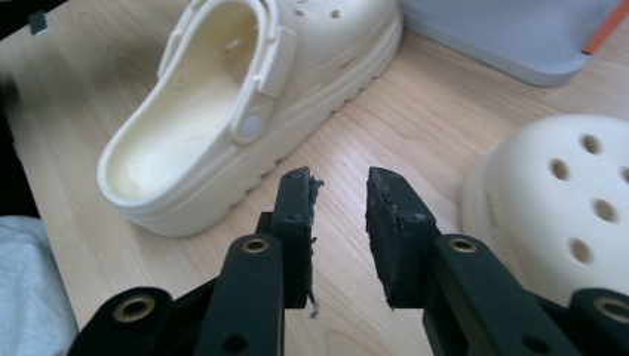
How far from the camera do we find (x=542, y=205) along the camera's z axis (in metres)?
0.14

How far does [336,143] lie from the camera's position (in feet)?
0.80

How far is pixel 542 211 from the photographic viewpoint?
134mm

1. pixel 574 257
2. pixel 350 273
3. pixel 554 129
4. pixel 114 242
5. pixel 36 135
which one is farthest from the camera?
pixel 36 135

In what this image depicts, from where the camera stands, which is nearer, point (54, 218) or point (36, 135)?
point (54, 218)

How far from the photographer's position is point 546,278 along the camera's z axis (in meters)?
0.13

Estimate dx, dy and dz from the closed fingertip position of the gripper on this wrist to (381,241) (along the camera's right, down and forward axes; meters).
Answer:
(0.010, 0.011, -0.023)

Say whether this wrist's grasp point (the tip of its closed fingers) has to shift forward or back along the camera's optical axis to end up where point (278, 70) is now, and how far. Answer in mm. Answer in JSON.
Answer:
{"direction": "forward", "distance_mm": 69}

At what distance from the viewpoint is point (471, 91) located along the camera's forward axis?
24.2cm

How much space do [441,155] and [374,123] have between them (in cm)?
5.4

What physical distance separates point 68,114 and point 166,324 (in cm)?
34.8

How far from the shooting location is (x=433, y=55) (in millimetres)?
265

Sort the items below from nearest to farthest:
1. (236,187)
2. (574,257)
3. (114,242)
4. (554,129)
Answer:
1. (574,257)
2. (554,129)
3. (236,187)
4. (114,242)

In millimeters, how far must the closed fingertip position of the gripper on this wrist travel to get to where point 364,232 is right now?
102

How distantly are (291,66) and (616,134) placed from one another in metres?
0.16

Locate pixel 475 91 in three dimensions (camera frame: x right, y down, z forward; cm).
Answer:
(12.2, -6.5, 24.1)

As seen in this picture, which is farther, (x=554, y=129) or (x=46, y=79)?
(x=46, y=79)

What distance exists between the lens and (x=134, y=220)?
205 millimetres

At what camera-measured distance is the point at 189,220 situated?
208 millimetres

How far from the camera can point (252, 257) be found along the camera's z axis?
68mm

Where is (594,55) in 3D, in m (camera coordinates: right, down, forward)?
(0.207, -0.090, 0.237)

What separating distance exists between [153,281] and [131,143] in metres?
0.10

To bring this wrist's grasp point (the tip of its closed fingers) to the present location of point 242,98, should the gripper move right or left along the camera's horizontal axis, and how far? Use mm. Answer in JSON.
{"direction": "left", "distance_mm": 49}

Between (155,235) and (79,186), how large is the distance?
96mm

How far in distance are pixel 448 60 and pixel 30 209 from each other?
39.5 cm

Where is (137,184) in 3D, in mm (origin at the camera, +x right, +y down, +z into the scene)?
(-120, 5, 218)

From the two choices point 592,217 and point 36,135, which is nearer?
point 592,217
